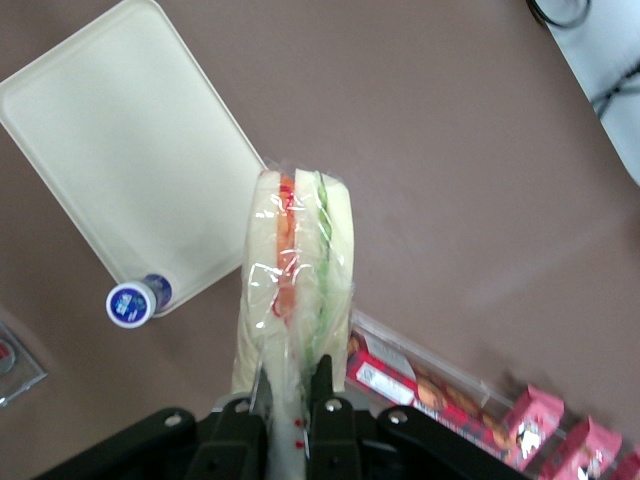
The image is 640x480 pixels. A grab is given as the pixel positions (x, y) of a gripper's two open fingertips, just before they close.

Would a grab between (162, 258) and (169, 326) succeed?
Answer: No

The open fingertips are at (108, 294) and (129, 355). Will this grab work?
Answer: No

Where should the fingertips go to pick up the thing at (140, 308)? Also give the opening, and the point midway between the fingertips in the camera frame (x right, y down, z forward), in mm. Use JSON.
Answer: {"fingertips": [[125, 274], [154, 325]], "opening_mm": 76, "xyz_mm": [-240, 77, 499]}

